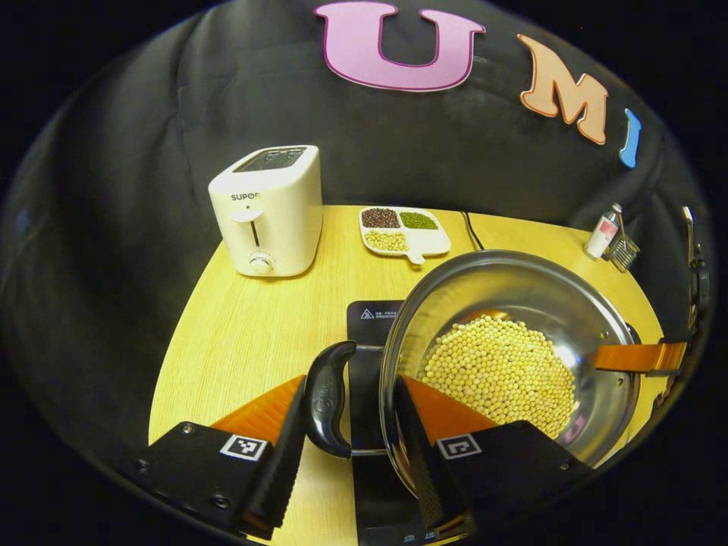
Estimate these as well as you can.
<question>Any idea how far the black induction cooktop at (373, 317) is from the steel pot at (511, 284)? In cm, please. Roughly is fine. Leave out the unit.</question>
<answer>15</answer>
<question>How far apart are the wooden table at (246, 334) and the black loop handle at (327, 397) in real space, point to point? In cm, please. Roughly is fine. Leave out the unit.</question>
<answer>19</answer>
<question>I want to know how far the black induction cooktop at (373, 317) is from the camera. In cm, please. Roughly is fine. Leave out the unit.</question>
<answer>24</answer>
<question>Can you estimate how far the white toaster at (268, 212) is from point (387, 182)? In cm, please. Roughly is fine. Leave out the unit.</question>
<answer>29</answer>
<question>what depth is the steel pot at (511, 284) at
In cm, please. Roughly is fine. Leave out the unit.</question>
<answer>21</answer>
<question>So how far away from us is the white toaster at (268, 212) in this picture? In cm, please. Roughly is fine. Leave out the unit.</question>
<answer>25</answer>
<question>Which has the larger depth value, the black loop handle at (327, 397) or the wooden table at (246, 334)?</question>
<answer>wooden table</answer>
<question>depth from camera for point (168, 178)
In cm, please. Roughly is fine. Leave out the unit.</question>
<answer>32</answer>
